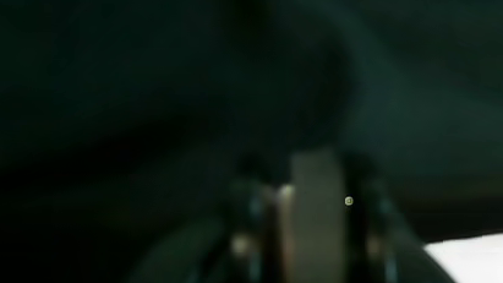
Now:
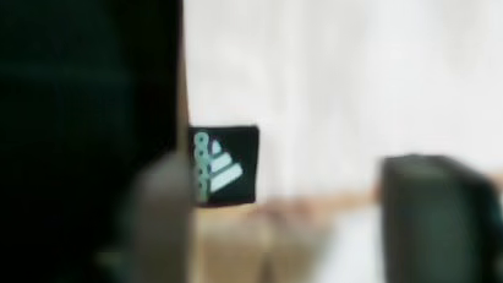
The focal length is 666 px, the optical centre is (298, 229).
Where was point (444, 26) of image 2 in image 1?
out of view
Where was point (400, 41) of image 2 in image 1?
out of view
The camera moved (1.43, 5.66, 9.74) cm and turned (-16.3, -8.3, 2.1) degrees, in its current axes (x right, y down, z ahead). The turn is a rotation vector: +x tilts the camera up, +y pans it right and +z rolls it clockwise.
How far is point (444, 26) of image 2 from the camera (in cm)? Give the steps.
Same point in image 1: out of view, so can't triangulate
Depth ≈ 15.2 cm
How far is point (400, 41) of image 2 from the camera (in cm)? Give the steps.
Same point in image 1: out of view, so can't triangulate
Depth ≈ 15.2 cm
